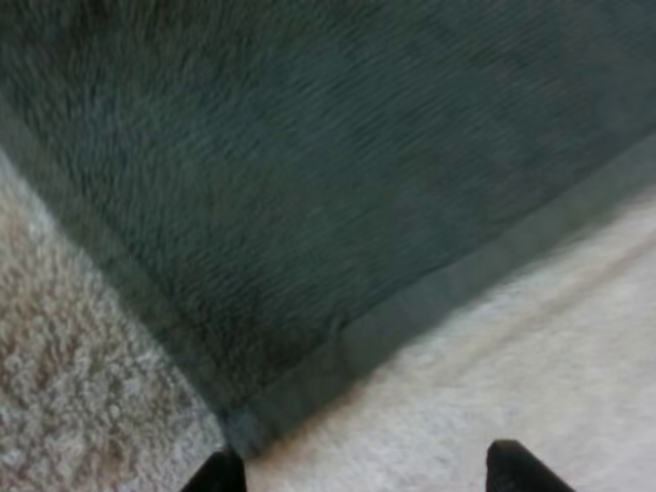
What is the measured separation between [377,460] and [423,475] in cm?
1.6

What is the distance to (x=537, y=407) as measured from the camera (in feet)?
0.624

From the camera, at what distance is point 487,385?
18.1 centimetres

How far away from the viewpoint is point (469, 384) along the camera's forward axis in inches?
7.04

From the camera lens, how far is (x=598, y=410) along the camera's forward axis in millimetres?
200

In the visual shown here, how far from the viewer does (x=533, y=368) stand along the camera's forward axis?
0.613 feet

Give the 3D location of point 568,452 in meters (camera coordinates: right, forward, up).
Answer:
(0.072, 0.198, -0.062)

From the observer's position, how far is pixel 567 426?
19.6 centimetres

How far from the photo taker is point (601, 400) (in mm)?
199

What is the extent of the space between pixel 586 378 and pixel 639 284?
34 mm

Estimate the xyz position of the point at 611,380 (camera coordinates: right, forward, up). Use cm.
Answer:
(8.6, 20.0, -3.9)

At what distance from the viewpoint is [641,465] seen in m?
0.211

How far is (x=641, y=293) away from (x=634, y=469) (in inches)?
2.40

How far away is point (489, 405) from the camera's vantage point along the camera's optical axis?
0.183 metres

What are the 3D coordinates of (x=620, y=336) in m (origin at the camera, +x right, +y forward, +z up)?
(0.088, 0.198, -0.025)
